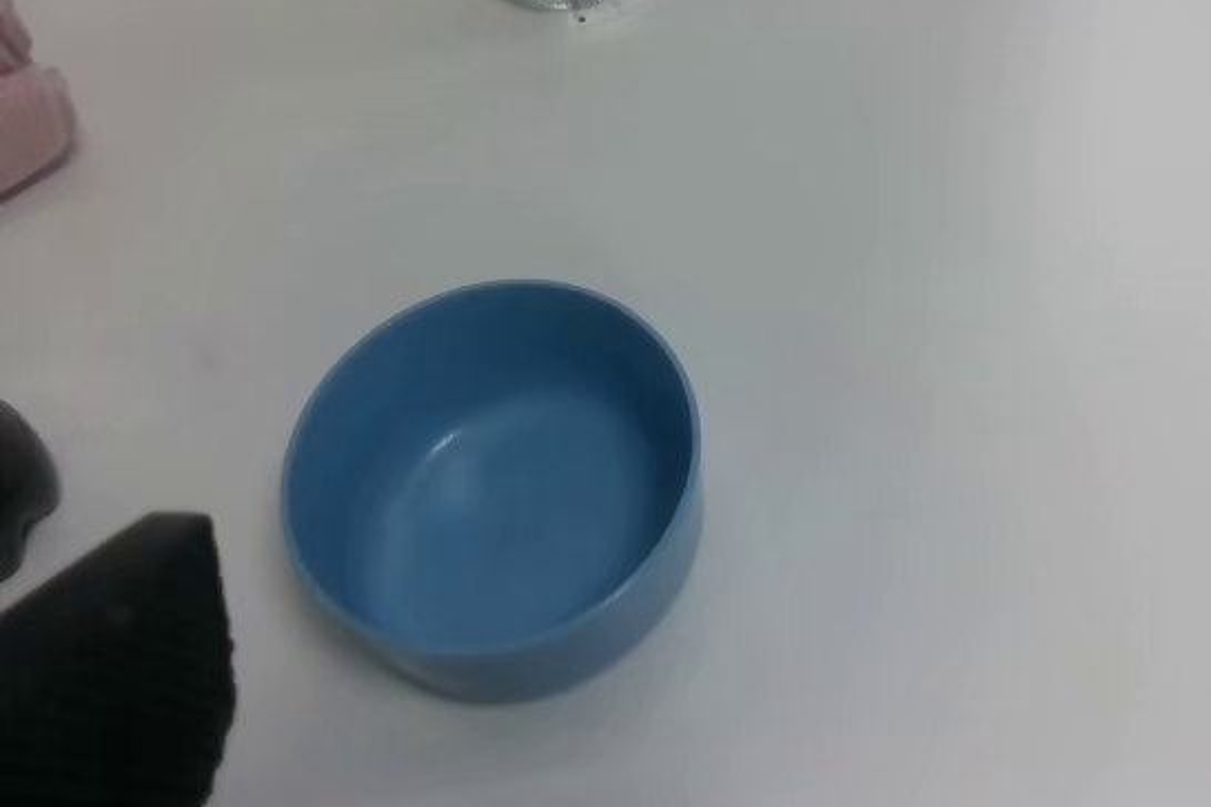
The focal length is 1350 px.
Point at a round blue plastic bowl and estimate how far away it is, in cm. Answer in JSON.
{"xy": [493, 486], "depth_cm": 40.7}
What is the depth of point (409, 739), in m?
0.369
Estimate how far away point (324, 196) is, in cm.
49.3
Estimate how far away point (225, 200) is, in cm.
49.6
